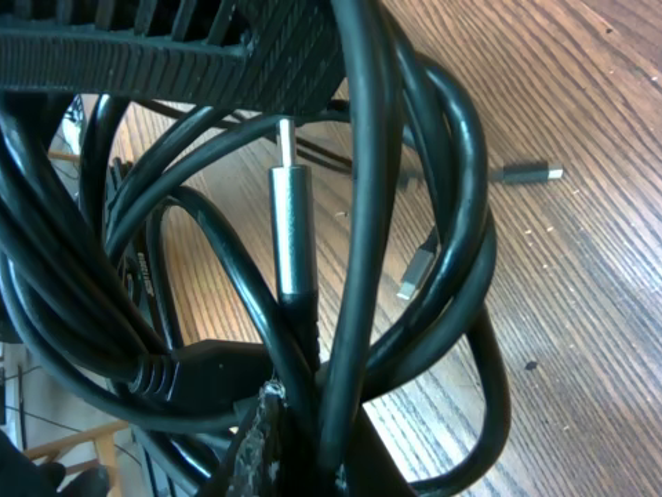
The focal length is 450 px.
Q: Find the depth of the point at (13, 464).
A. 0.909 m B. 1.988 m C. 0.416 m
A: A
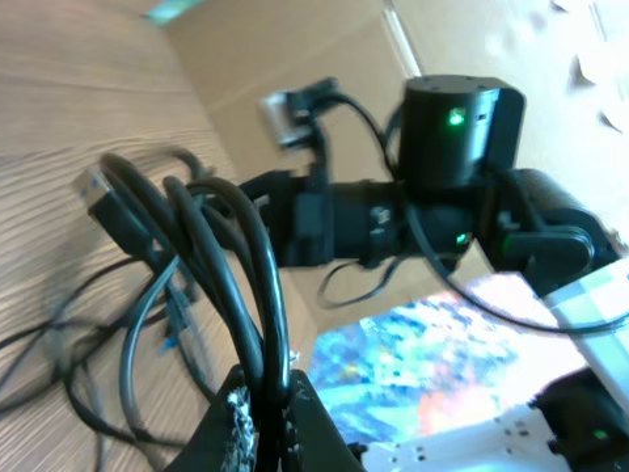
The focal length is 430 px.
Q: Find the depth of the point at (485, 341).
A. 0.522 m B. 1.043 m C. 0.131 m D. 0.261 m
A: B
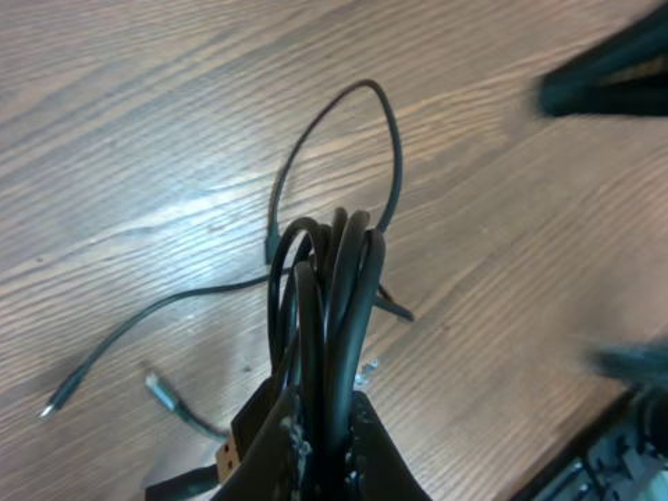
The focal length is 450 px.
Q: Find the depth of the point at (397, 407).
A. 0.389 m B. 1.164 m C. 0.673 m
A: A
